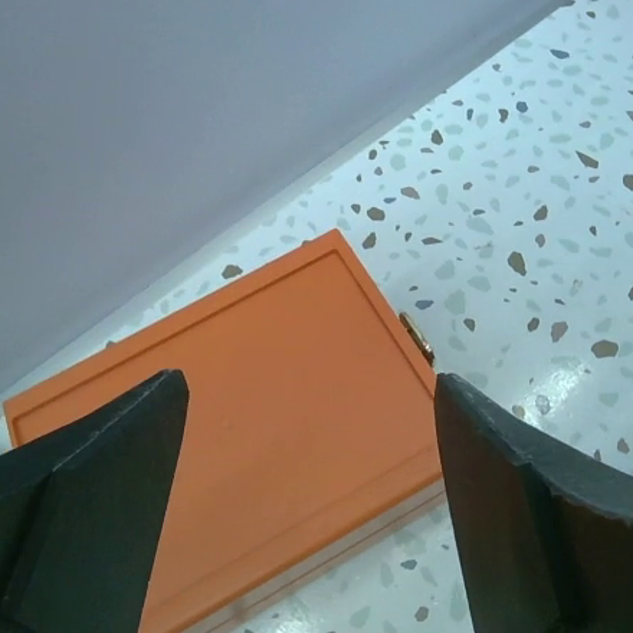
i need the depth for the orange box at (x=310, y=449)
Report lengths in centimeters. 30.0
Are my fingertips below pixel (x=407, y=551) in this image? no
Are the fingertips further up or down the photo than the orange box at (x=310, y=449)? up
